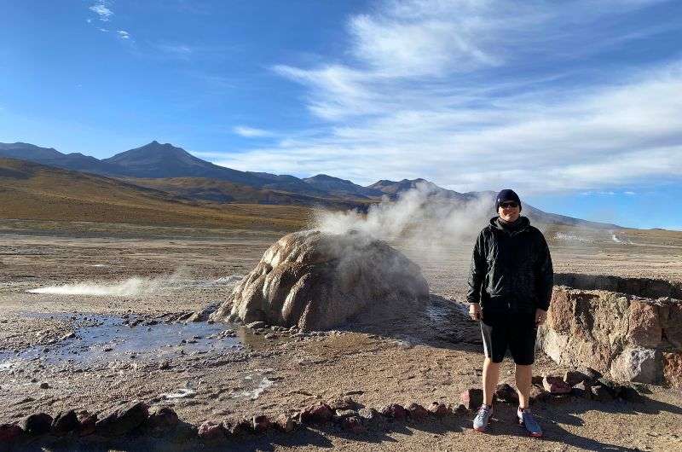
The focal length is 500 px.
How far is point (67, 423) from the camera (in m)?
4.422
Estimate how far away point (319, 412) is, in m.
4.695
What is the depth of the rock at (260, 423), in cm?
453.9
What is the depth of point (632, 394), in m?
5.414
